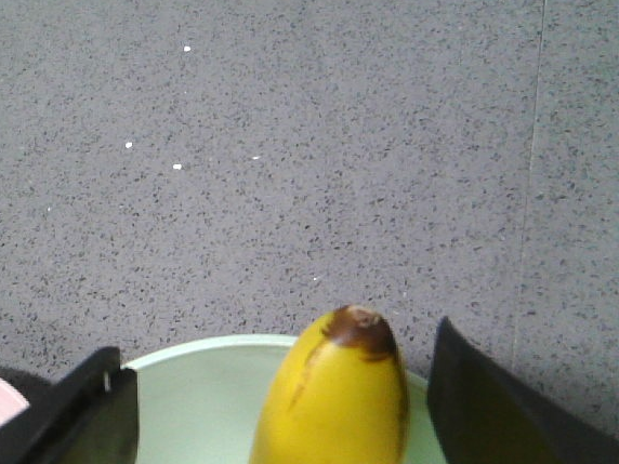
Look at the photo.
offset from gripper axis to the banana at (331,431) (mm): right 12; down 16
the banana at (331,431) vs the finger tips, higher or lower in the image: lower
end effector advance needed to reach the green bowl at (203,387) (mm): 64
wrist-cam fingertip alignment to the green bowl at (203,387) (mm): left 27; down 49
